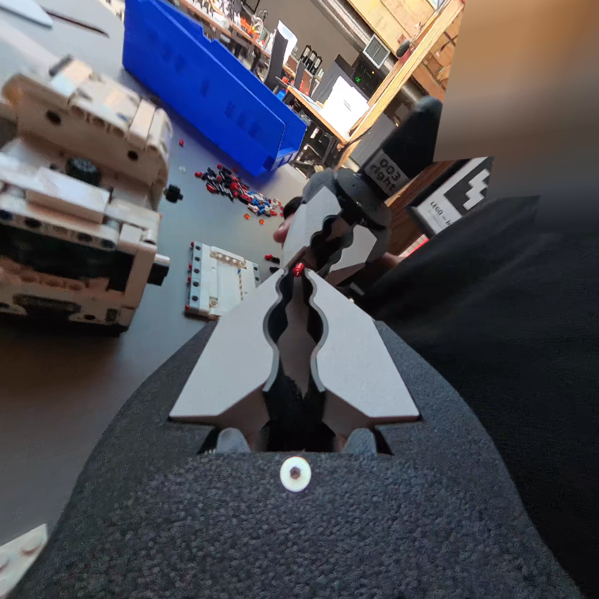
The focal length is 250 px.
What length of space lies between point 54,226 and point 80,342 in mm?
75

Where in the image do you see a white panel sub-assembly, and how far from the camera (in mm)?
(223, 282), 245 mm

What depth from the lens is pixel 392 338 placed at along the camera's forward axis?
0.291 feet

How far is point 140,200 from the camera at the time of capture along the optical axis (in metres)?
0.140

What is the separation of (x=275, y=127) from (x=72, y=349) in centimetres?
41.6

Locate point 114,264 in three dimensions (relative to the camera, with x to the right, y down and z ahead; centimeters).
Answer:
(-9.6, -1.8, 13.0)

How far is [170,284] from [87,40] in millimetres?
480

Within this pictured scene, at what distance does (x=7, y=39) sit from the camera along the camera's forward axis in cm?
26.7

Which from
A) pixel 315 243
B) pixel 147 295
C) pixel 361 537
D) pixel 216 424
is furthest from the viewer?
pixel 315 243

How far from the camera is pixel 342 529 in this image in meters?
0.043

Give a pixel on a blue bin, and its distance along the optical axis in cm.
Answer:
[201, 84], 39.7 cm

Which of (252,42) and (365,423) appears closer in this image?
(365,423)

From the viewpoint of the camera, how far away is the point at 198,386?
2.82 inches

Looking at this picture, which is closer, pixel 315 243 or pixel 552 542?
pixel 552 542

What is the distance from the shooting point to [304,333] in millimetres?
274

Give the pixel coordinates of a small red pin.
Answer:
[297,269]

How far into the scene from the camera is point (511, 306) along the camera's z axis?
18.3 cm

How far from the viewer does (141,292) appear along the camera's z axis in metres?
0.135

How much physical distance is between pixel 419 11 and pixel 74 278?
7.600 m

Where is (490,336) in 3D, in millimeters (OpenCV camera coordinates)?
(139, 27, 182)
